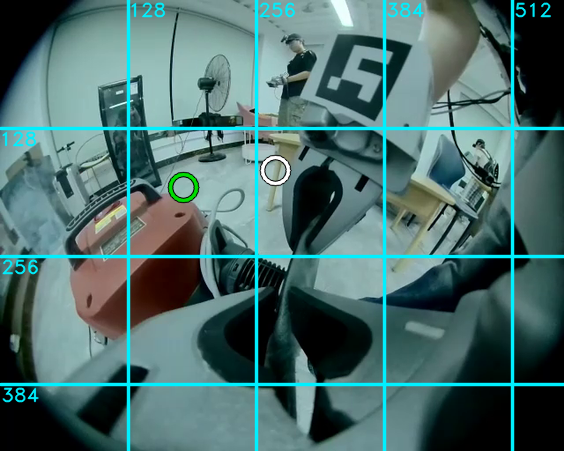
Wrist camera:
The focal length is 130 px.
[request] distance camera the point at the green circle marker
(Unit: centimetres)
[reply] 106.6 cm
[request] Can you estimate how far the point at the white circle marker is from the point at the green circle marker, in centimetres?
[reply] 96.1 cm
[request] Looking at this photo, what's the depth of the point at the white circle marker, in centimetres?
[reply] 72.8 cm
